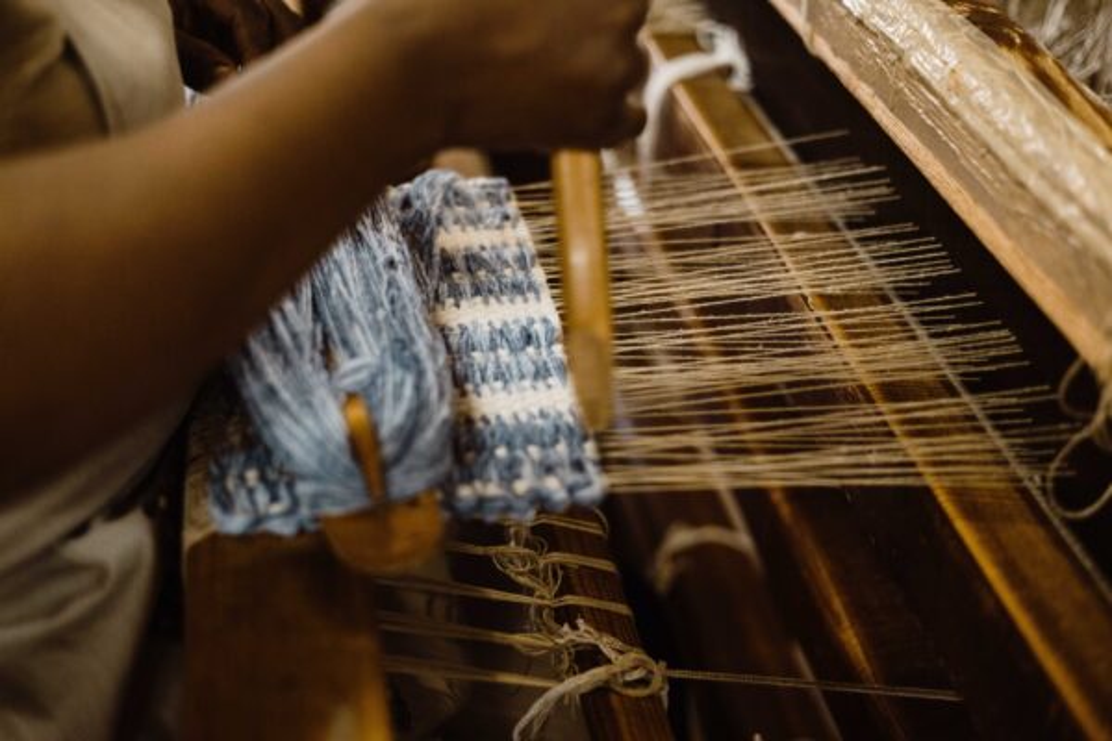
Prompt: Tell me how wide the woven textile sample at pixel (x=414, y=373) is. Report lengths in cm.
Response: around 17.1 cm

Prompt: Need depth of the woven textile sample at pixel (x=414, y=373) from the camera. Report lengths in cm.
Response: around 70.3 cm

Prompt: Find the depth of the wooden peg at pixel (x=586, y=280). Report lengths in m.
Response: around 0.674 m

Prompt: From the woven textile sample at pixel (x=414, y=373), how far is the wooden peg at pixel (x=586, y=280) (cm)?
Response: around 10.3 cm

